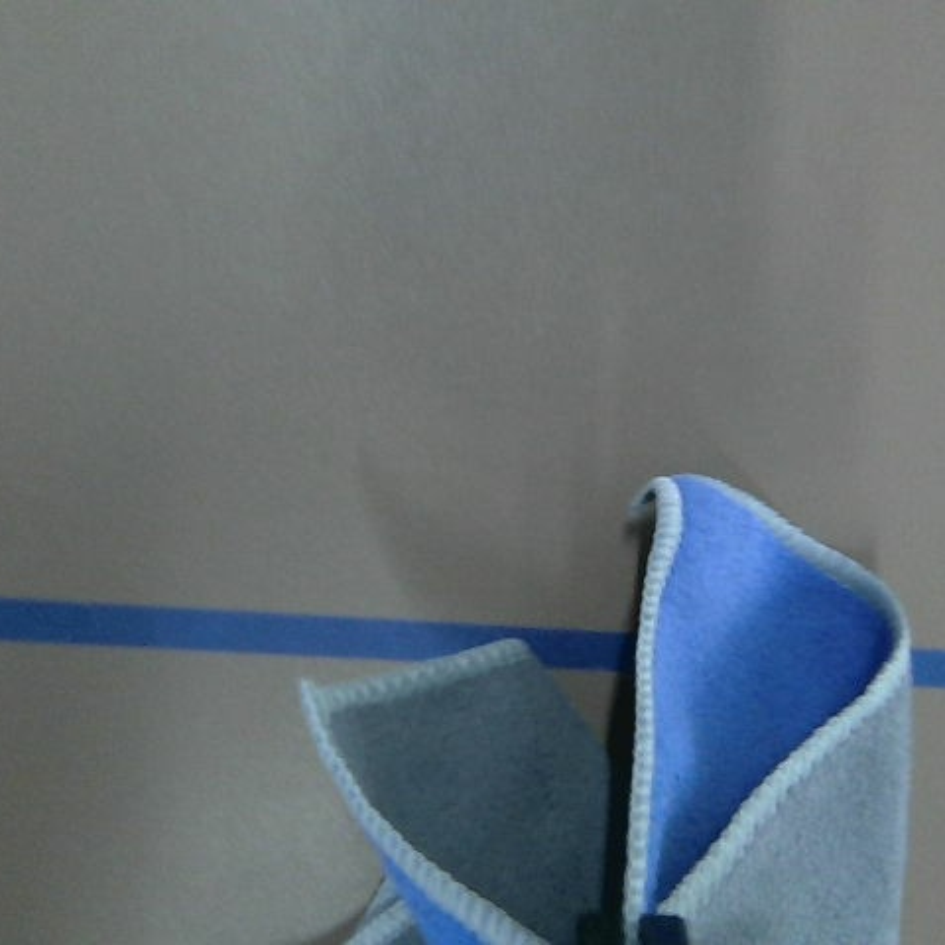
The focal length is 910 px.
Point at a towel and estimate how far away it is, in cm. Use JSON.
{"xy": [764, 788], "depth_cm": 18.6}
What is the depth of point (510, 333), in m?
0.217
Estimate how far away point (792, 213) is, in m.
0.225
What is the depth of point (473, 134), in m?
0.213
